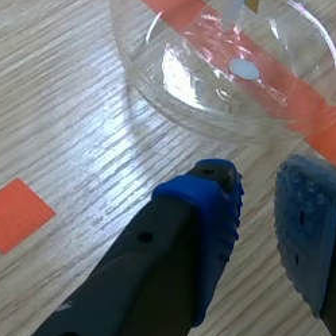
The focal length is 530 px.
**Question:** How far is the point at [327, 106] from where the picture was taken?
**Answer:** 189 mm

**Question:** How far is the point at [116, 189] from where the picture was taken?
**Answer:** 177 mm

**Question:** How far is the point at [292, 51] from where the picture was taken?
**Answer:** 202 mm

